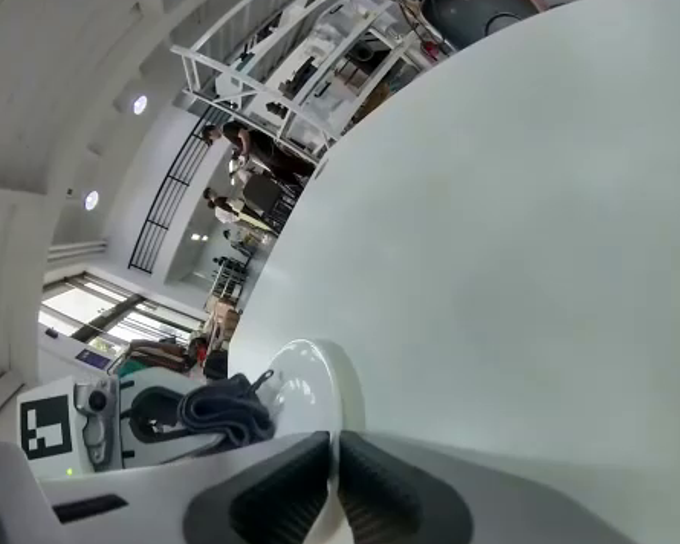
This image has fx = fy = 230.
[request] What is the distance between the cloth at (220, 410) and the spot at (196, 446), measured point to point?
[reply] 1.5 in
[request] Which is at a greater distance from the camera, the spot at (181, 364) or the spot at (314, 138)?
[reply] The spot at (181, 364)
[request] The spot at (202, 353) is how far from the spot at (228, 420)?
[reply] 120.6 in
[request] the depth at the cloth at (220, 410)?
[reply] 5.9 in
[request] How far is the spot at (202, 353) from where the picture was taken?
[reply] 99.8 in
[request] Guess how far the spot at (200, 433) is from the lens.
[reply] 5.3 in
[request] Estimate how far from the lens the spot at (196, 446) is.
[reply] 5.1 in
